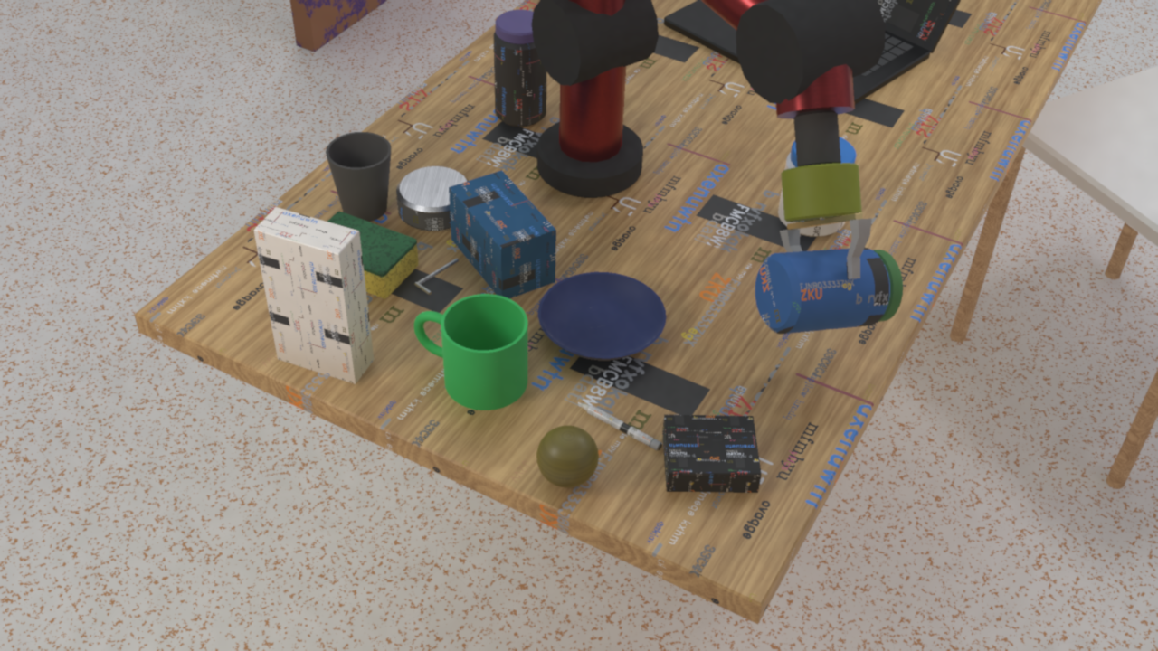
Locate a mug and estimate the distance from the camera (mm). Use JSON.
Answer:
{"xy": [480, 332], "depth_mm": 1288}

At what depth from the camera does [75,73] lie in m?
2.86

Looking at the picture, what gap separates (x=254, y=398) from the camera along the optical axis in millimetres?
2146

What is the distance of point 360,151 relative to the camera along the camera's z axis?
146.1 centimetres

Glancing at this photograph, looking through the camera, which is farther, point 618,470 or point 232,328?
point 232,328

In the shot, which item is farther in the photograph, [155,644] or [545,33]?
[155,644]

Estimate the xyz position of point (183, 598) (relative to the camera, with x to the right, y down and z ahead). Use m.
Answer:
(-0.570, 0.393, 1.853)

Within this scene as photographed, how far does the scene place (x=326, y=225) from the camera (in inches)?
46.77

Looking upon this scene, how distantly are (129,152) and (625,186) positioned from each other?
1.51 meters

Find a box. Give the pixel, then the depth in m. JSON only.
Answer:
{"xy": [710, 454], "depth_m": 1.181}

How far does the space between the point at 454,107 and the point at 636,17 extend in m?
0.34

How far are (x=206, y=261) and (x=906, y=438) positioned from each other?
1212mm

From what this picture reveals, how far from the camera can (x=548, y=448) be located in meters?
1.15

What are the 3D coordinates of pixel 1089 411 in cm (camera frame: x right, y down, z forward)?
(86.2, 14.6, 217.4)

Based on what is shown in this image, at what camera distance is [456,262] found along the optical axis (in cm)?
141.3

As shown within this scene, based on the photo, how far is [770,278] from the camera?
1.22 metres

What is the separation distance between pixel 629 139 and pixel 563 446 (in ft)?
1.68

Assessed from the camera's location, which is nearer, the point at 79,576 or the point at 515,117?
the point at 515,117

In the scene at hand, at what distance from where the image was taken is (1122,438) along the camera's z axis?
2.13 m
